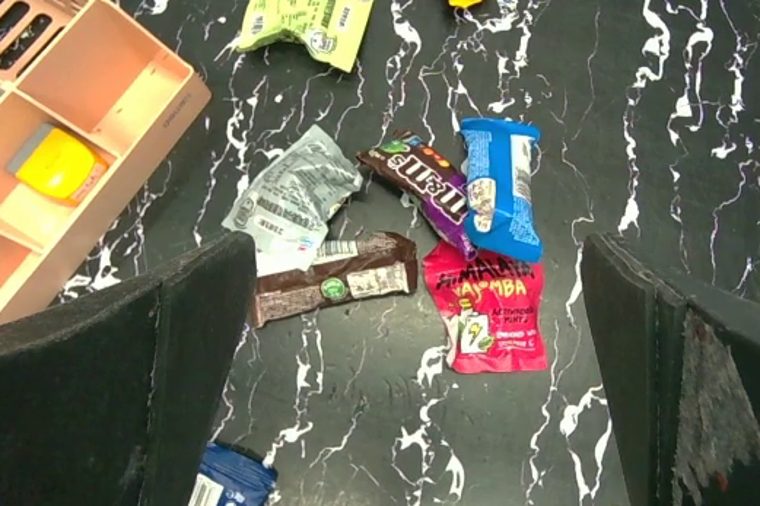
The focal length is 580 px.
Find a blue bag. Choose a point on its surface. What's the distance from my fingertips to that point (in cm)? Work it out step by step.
Where the fingertips would meet: pixel (419, 242), depth: about 14.9 cm
Blue bag: pixel (499, 222), depth: about 38.8 cm
Ahead = object depth - fingertip depth = 38.8 - 14.9 = 23.9 cm
Right of the fingertips: about 4.1 cm
Down from the fingertips: about 1.4 cm
Total distance = sqrt(ahead^2 + right^2 + down^2) = sqrt(23.9^2 + 4.1^2 + 1.4^2) = 24.3 cm
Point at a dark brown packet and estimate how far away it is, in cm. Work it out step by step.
Pixel: (377, 266)
Edges: (324, 244), (338, 304)
Size in pixels = sqrt((338 - 324)^2 + (304 - 244)^2) = 62 px
Actual size: about 4.4 cm
Depth = focal length * actual size / size in pixels = 580 * 4.4 / 62 = 41.2 cm
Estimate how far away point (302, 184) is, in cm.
41.4
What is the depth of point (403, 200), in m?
0.450
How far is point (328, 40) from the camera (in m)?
0.466
